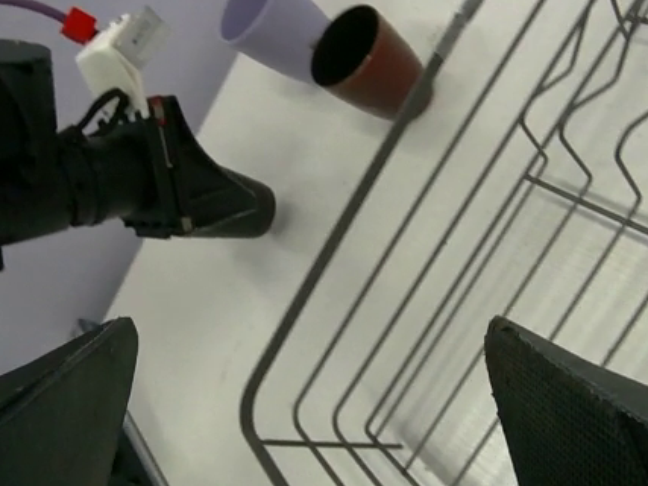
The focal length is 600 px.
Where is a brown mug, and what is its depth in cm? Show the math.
Pixel: (380, 81)
Opposite edges: (343, 99), (390, 24)
Apparent span = sqrt((390 - 343)^2 + (99 - 24)^2) = 89 px
Physical span ≈ 6.1 cm
Distance = focal length * physical span / apparent span = 600 * 6.1 / 89 = 41.1 cm
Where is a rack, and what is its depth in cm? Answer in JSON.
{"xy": [598, 204], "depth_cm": 35.0}
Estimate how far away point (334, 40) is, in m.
0.459
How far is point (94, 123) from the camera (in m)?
0.415
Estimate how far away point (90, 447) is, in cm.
11.7
